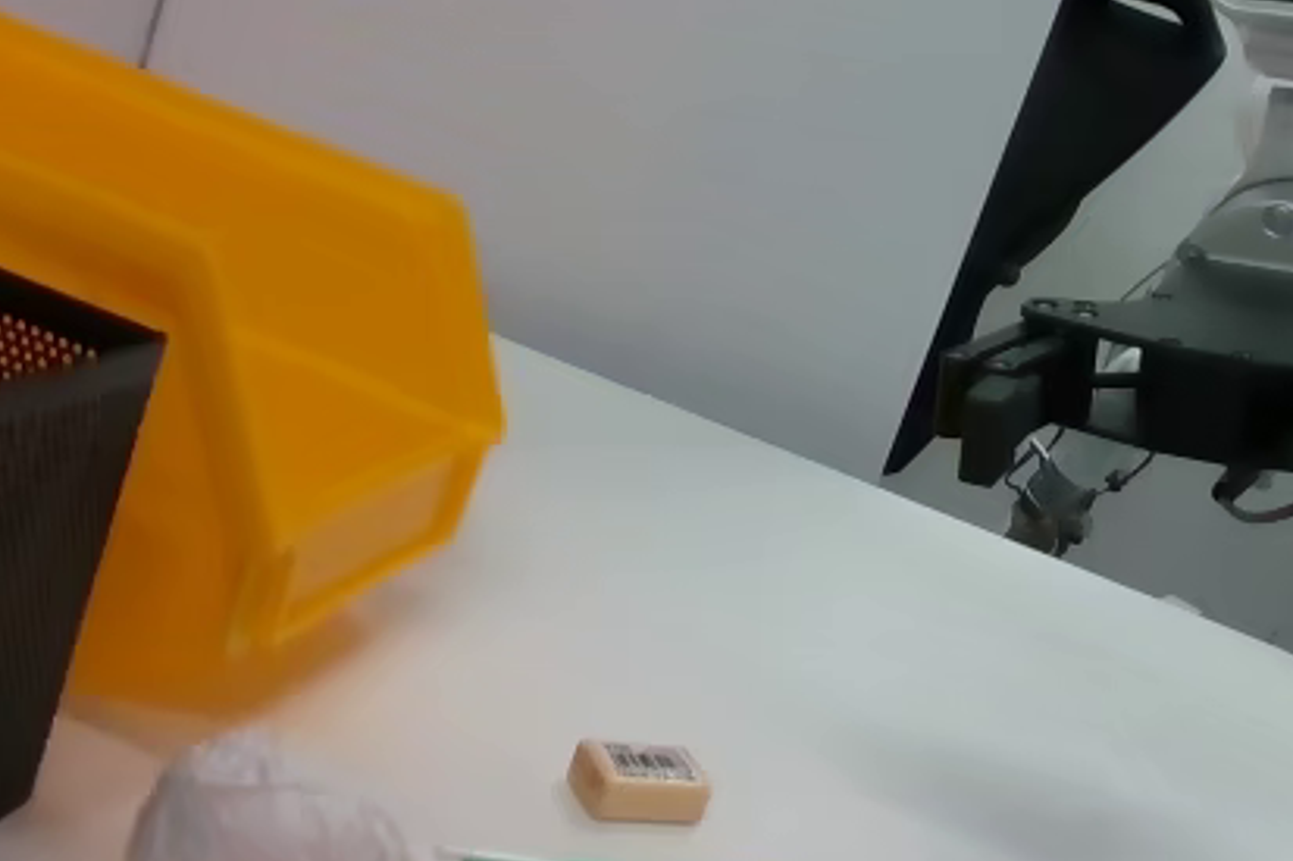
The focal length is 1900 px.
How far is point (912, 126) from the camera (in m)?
0.916
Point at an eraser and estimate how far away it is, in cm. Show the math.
Position in the image: (633, 784)
Edges: (567, 777), (708, 789)
Apparent size = √((708 - 567)² + (789 - 777)²) = 142 px
True size ≈ 3.7 cm
Distance = focal length × true size / apparent size = 1900 × 3.7 / 142 = 49.5 cm
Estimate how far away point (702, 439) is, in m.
0.851
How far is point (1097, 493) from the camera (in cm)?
210.8
